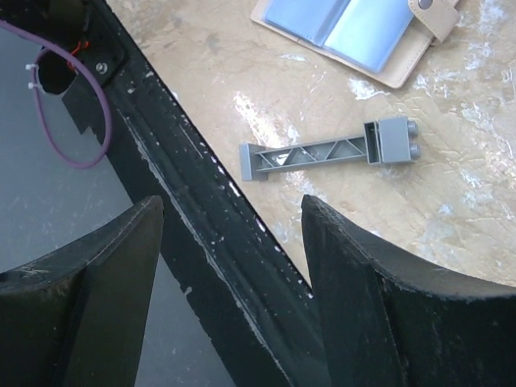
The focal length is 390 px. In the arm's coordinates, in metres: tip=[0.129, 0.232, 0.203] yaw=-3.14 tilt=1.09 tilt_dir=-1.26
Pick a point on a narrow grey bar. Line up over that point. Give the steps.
Narrow grey bar: pixel (324, 151)
Where the gripper would land: (352, 206)
Error right in the image ≈ -0.016 m
Error up in the image ≈ 0.043 m
Image right, in the arm's axes = (cos(yaw), sin(yaw)) = (cos(-3.14), sin(-3.14)) = (-1.000, -0.002)
Image up, in the arm's axes = (-sin(yaw), cos(yaw)) = (0.002, -1.000)
Move = error right × image right + error up × image up = -0.016 × (-1.000, -0.002) + 0.043 × (0.002, -1.000) = (0.016, -0.043) m
Target = tip + move = (0.129, 0.232) + (0.016, -0.043) = (0.145, 0.189) m
Distance to move = √(0.016² + (-0.043)²) = 0.046 m
Lined up before the move (within 0.02 m)? 0.046 ≥ 0.02, so no
